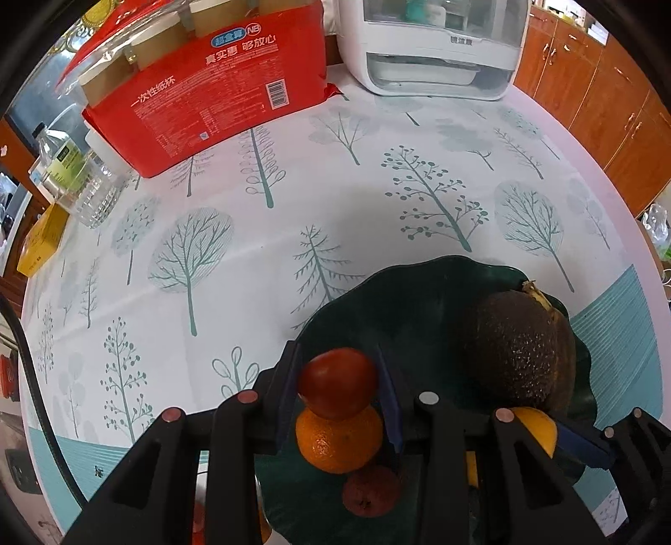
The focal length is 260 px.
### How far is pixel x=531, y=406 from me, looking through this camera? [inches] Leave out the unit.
3.7

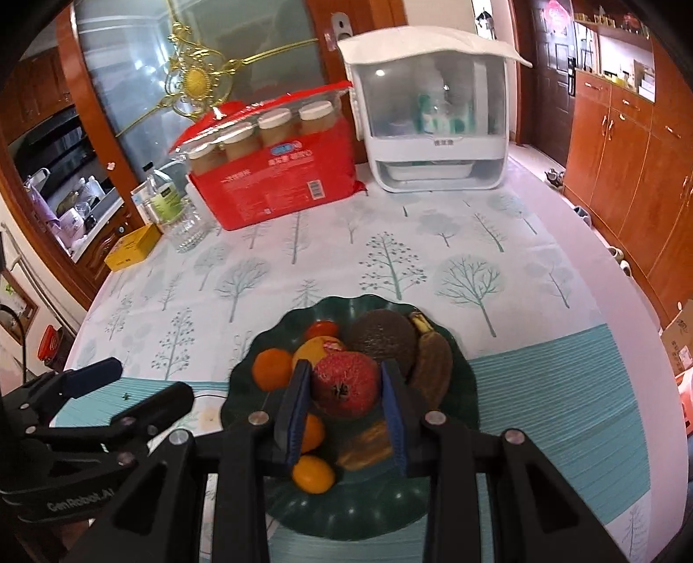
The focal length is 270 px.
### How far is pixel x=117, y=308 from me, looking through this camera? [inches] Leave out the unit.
17.2

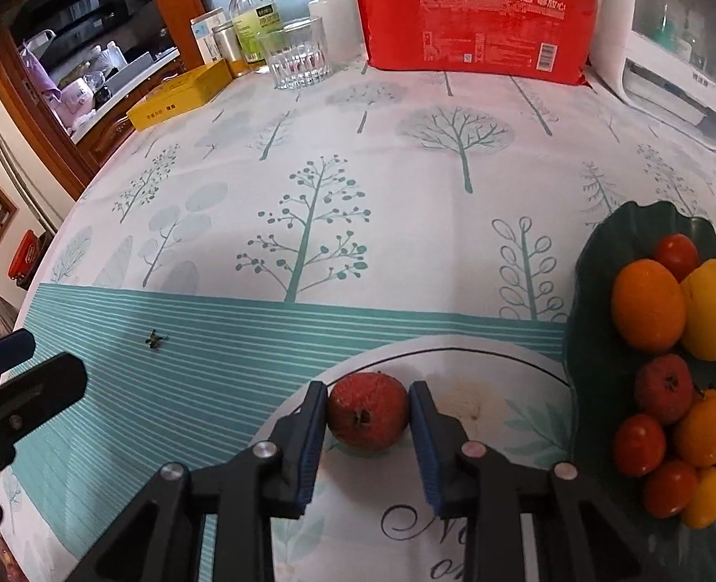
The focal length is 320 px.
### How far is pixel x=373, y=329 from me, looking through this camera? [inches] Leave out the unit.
5.9

